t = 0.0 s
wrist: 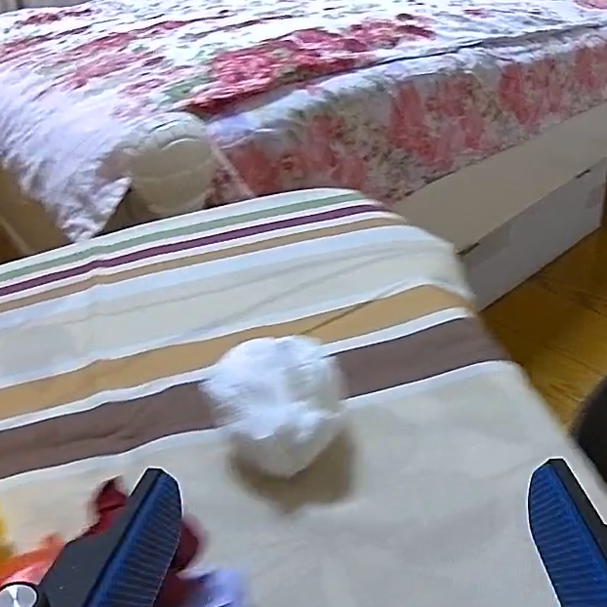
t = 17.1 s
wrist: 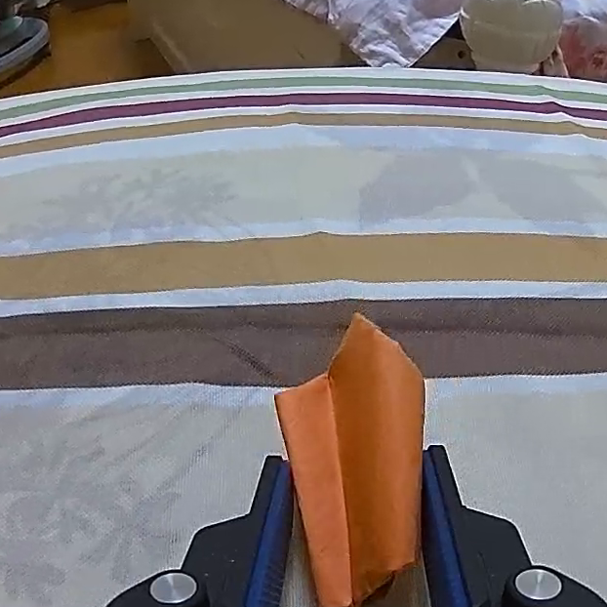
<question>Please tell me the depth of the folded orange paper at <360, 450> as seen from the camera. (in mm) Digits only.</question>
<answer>110</answer>
